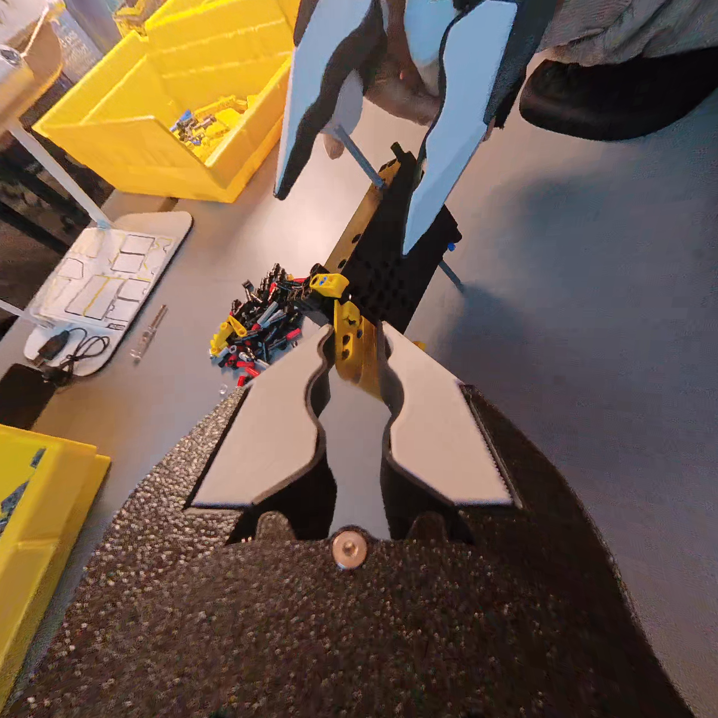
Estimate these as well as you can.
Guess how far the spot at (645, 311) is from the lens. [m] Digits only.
0.177
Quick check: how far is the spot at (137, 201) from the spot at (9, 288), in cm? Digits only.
269.5
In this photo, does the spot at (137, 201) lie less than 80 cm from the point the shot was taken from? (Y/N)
Y
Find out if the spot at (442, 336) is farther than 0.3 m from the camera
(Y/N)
N
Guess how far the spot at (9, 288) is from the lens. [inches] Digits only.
82.7
